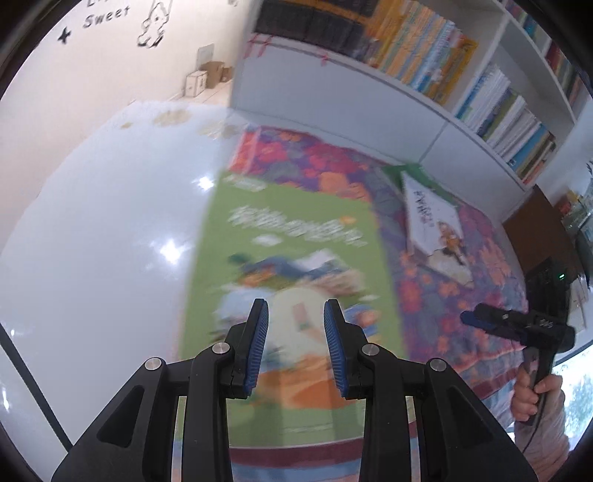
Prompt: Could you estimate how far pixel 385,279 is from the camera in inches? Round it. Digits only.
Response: 7

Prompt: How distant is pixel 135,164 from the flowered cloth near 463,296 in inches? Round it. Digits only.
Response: 22

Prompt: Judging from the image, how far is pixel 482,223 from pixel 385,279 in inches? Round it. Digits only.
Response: 22

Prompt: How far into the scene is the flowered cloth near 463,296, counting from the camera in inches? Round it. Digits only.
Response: 12

